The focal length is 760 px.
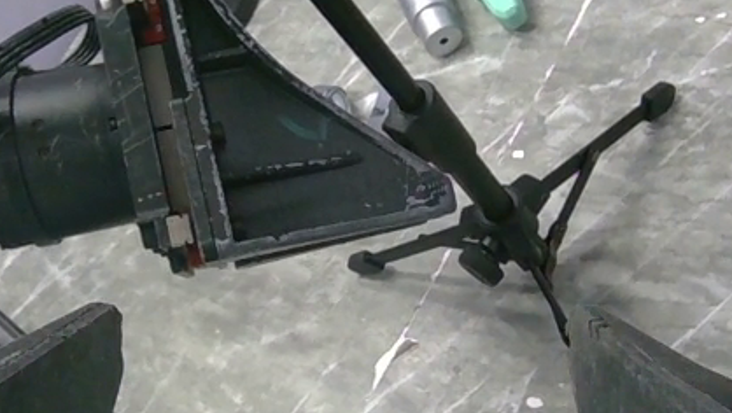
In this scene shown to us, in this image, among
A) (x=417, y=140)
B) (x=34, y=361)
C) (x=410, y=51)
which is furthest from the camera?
(x=410, y=51)

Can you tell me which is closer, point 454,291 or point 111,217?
point 111,217

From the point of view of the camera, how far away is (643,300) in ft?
1.183

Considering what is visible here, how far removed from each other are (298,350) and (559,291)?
0.157 meters

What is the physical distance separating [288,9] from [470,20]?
0.169 m

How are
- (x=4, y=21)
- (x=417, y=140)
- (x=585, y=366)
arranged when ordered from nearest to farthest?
(x=585, y=366) → (x=417, y=140) → (x=4, y=21)

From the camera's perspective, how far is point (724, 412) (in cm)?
8.8

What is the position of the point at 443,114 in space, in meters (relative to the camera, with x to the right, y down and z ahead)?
(0.028, -0.033, 0.278)

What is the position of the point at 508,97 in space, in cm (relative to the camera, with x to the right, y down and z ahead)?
(8.5, -6.5, 45.5)

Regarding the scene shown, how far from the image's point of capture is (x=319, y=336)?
1.458 ft

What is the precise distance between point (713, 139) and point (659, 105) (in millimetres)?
31

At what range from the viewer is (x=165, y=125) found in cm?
23.3

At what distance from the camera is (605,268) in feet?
1.237

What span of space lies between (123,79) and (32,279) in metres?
0.436

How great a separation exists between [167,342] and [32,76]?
0.288 m

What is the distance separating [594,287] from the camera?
37.5 centimetres

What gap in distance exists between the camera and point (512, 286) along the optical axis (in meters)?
0.398

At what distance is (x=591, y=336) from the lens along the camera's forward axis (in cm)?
13.2

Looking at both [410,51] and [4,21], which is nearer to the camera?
[410,51]

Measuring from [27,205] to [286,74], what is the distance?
9.3 centimetres

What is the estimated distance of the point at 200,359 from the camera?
0.482 metres

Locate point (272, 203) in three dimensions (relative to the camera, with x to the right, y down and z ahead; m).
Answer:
(-0.030, -0.001, 0.244)

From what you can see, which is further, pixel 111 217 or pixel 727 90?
pixel 727 90
